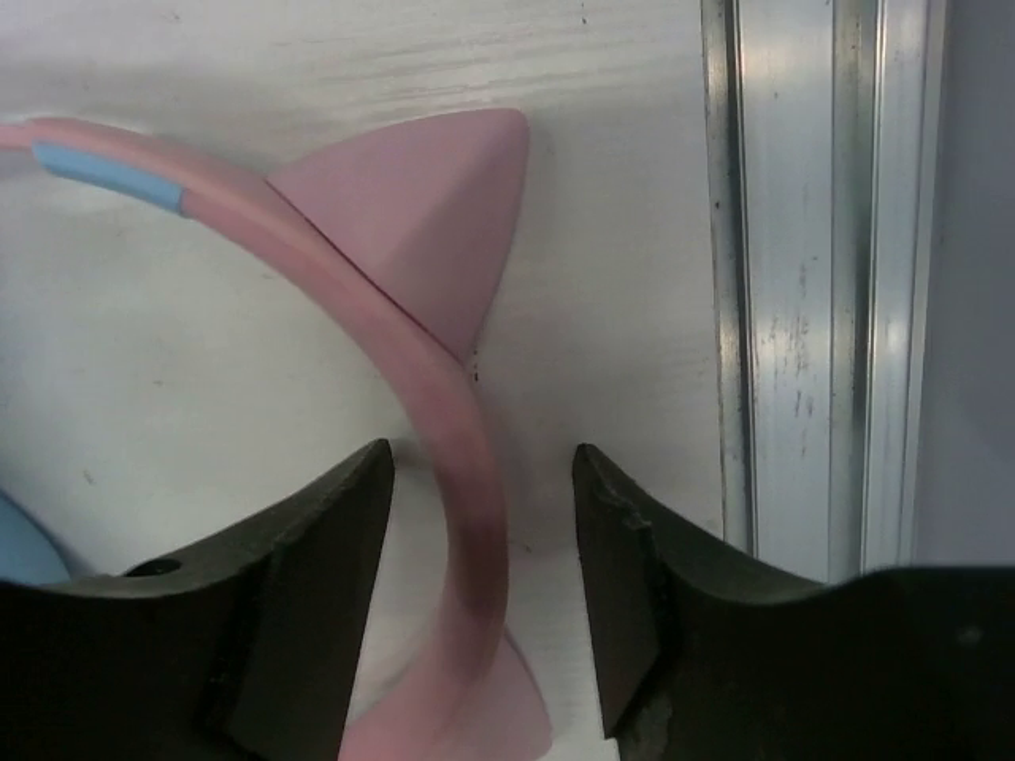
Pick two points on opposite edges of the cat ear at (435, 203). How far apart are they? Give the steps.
Real span ≈ 4.4 cm
Edge pixels: (365, 276), (522, 115)
Span in the image = √((522 - 365)² + (276 - 115)²) = 225 px
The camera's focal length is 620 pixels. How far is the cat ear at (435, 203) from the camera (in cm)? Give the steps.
Depth = focal length × real span / span in the image = 620 × 4.4 / 225 = 12.1 cm
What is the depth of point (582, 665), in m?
0.173
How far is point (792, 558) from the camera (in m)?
0.161
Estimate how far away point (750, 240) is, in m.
0.132
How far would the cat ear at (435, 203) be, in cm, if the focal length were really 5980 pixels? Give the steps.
Depth = focal length × real span / span in the image = 5980 × 4.4 / 225 = 116.9 cm
